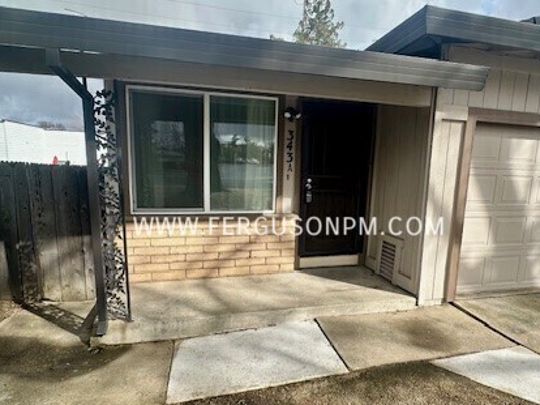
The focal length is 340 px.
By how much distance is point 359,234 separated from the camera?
482cm

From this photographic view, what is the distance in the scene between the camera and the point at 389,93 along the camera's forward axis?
321 centimetres

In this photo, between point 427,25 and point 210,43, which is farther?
point 427,25

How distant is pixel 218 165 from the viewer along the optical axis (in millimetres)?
4185

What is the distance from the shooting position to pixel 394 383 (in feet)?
7.70

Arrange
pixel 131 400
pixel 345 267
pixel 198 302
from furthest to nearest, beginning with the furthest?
1. pixel 345 267
2. pixel 198 302
3. pixel 131 400

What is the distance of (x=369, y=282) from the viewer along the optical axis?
4.09 meters

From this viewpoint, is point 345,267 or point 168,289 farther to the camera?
point 345,267

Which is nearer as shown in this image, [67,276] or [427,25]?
[427,25]

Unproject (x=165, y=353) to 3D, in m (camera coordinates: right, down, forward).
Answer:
(-0.85, 1.24, 2.80)

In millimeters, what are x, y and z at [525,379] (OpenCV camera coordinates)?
(1890, 1310, 2381)

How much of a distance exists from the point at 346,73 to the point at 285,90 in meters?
0.51

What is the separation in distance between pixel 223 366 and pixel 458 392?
5.53 ft

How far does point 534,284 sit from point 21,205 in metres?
6.02

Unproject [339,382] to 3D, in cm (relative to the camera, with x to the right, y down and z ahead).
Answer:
(50, 129, 238)

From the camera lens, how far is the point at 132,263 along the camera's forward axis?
3962mm

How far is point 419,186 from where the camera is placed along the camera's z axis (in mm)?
3655

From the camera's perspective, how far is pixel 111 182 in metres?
3.06

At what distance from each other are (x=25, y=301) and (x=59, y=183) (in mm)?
1295

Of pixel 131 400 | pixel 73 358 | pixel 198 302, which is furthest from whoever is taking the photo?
pixel 198 302

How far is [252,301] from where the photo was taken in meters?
3.51

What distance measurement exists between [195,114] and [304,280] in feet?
7.68

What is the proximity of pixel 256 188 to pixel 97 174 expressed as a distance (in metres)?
1.95
